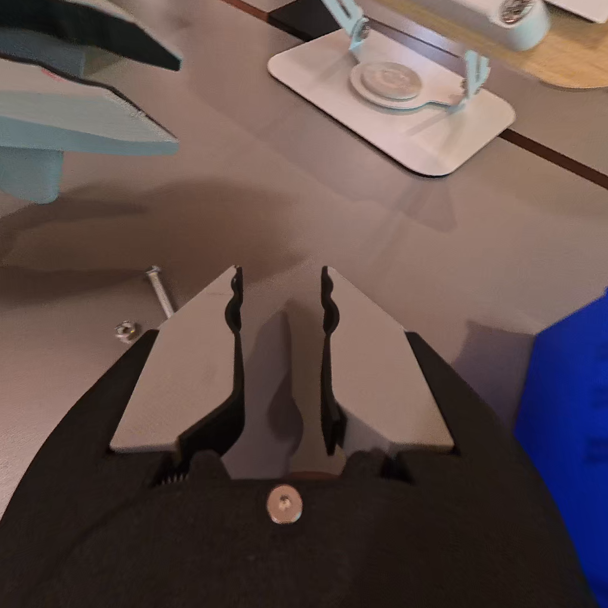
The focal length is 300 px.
Query: Of the two, the spot at (407, 90) and the spot at (159, 310), which one is farther back?
Result: spot at (407, 90)
Query: Of the two, the spot at (212, 155) and the small silver nut seen at (125, 330), which one is farther back?
Result: spot at (212, 155)
Query: Of the two, the spot at (432, 267) and the spot at (515, 435), which one is farther back?
Result: spot at (432, 267)
Query: the depth at the silver bolt seen at (160, 291) (m)? Leave out the unit.
Result: 0.178
Query: distance from camera to the spot at (246, 315) (m)? Leave out the unit.
Result: 0.186
